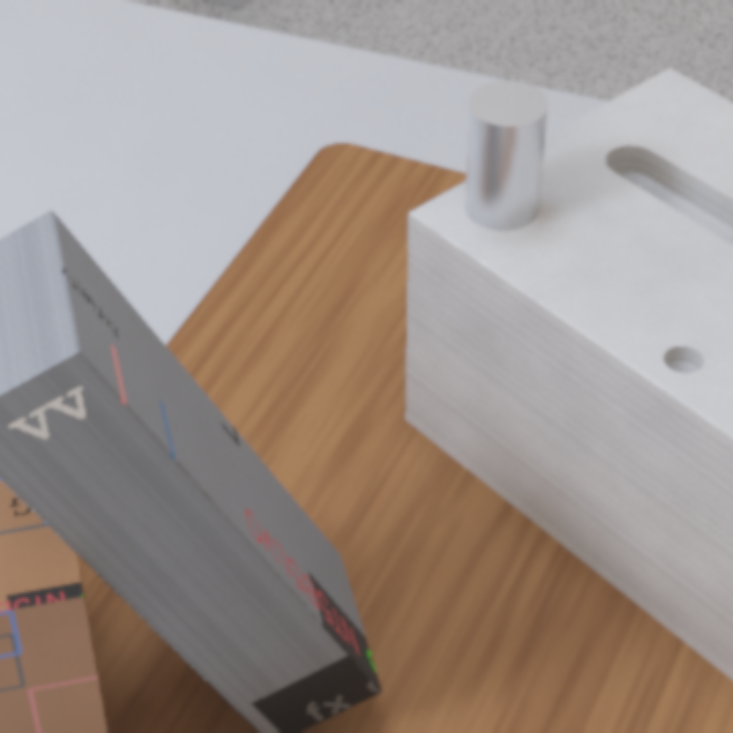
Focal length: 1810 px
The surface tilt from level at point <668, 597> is 90 deg.
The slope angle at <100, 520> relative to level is 90 deg.
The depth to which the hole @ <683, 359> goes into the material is 0.5 centimetres.
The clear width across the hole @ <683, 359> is 1.0 centimetres.
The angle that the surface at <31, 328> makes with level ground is 25 deg.
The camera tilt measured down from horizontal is 43 deg.
